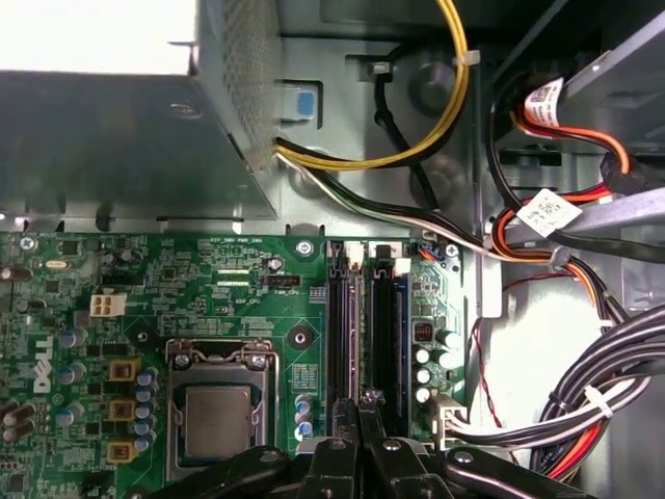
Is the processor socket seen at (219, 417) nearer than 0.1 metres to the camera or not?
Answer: No.
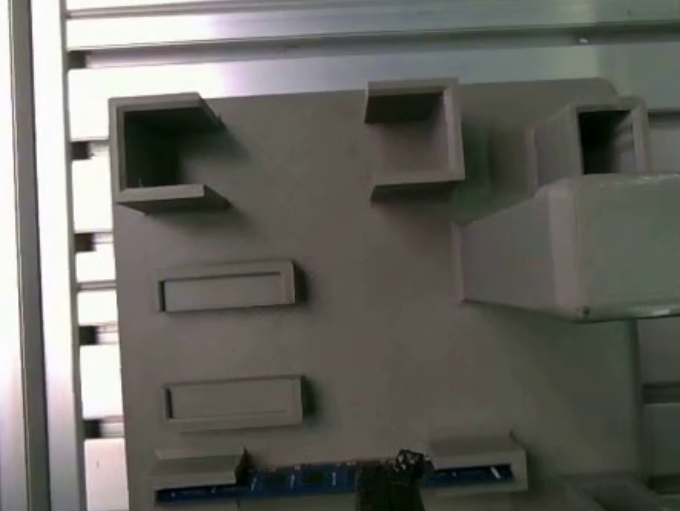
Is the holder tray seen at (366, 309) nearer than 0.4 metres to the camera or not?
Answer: Yes.
